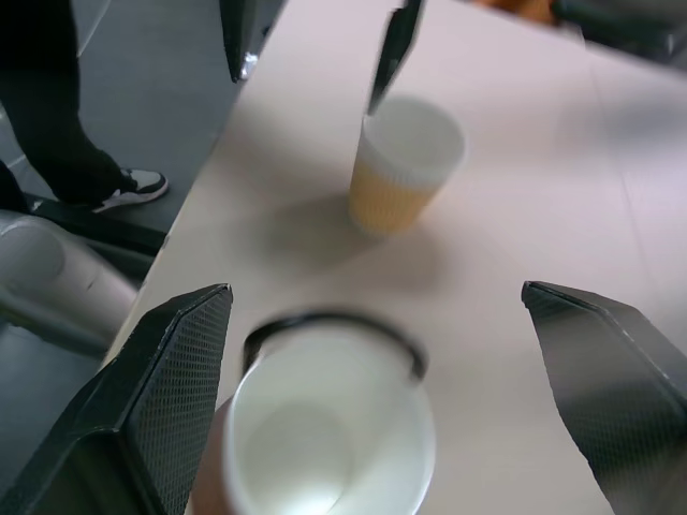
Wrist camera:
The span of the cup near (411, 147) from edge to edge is 6 cm.
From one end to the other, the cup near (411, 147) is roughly 10 cm.
